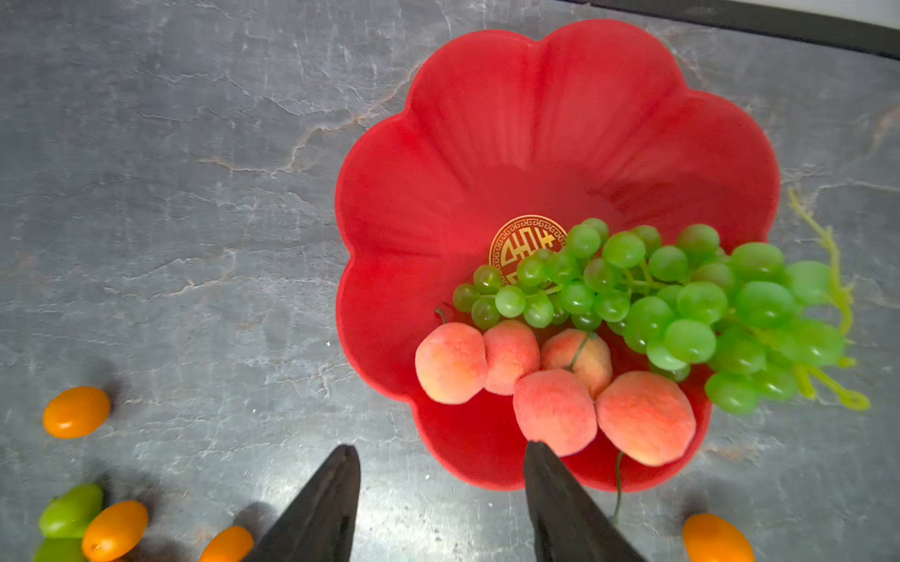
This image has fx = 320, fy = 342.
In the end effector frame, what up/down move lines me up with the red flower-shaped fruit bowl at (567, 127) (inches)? 3.1 inches up
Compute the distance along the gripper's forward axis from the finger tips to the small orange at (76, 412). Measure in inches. about 4.0 inches
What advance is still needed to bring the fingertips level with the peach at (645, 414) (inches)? about 1.8 inches
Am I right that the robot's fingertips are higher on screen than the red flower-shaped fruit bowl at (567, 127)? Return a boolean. false
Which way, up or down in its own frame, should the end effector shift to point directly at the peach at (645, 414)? down
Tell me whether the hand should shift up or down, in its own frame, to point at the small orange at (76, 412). down
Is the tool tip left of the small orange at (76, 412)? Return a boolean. false
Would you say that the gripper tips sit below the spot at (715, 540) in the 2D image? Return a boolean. false
